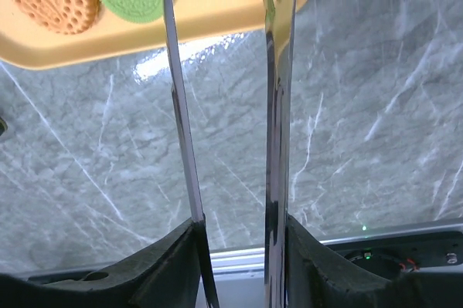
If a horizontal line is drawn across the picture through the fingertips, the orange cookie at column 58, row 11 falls above it.
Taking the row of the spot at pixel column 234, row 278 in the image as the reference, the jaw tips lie above it.
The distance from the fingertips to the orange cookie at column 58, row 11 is 159 mm.
